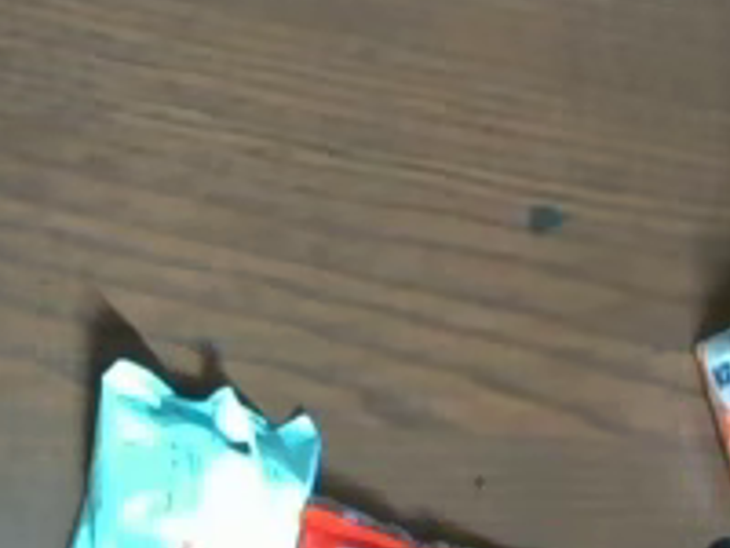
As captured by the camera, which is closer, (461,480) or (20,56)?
(20,56)

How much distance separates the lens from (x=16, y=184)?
1.171 feet

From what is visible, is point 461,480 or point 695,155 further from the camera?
point 695,155

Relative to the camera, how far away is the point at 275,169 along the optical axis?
403 millimetres

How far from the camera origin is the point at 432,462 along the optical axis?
42.7 centimetres

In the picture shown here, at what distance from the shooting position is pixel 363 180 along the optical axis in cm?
42.0

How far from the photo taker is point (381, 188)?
423mm

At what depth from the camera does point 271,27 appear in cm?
40.5

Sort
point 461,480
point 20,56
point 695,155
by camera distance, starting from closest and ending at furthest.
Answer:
point 20,56 → point 461,480 → point 695,155

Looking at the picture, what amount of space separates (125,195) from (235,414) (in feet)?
0.254

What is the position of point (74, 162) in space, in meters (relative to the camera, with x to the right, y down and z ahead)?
(-0.092, -0.035, 0.367)

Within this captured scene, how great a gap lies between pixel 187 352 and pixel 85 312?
1.45 inches

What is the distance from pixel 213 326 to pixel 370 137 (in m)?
0.089

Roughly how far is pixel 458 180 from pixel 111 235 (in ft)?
0.434

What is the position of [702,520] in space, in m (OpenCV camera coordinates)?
(0.121, 0.090, 0.485)

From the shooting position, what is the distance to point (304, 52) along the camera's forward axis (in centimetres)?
41.1

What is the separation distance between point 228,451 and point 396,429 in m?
0.079

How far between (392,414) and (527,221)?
0.090 m

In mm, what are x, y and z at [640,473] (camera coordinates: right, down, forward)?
(97, 72, 472)

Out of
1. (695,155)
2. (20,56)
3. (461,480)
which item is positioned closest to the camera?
(20,56)

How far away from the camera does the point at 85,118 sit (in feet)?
1.212

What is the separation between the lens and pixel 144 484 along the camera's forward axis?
0.345 metres
